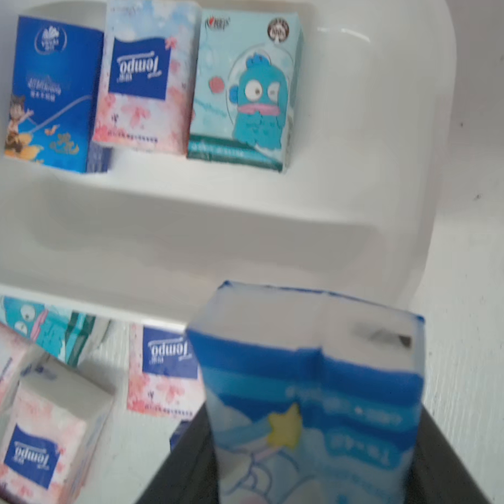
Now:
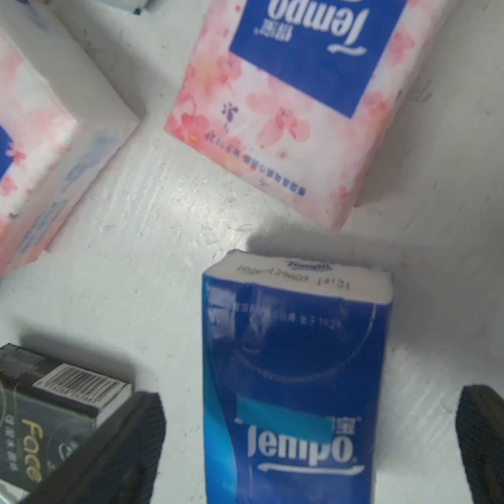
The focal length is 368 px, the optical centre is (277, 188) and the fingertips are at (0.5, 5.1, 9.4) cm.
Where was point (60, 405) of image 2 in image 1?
out of view
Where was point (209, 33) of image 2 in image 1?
[132, 367]
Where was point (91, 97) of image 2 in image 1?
[89, 403]
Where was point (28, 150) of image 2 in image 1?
[66, 445]
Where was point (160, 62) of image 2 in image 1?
[115, 362]
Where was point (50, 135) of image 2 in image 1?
[75, 434]
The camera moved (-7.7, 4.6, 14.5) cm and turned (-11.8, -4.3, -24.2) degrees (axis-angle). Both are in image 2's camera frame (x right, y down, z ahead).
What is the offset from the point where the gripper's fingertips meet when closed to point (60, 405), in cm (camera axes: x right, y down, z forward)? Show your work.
In image 1: out of view, so can't triangulate
Depth by eye ≈ 13.4 cm
Right of the camera ≈ -8.0 cm
Down from the camera ≈ 7.4 cm
Offset = (right, down, depth) − fingertips = (-8.0, 7.4, 13.4) − (0.5, 5.1, 9.4) = (-8.5, 2.3, 4.0) cm
Between the fingers? no
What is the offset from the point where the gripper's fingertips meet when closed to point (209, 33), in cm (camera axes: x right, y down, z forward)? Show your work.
In image 1: (132, 367)
Lens distortion: small, but non-square pixels can throw off triangulation
Depth by eye ≈ 9.2 cm
Right of the camera ≈ -1.7 cm
Down from the camera ≈ -3.6 cm
Offset = (right, down, depth) − fingertips = (-1.7, -3.6, 9.2) − (0.5, 5.1, 9.4) = (-2.2, -8.7, -0.2) cm
Between the fingers? no
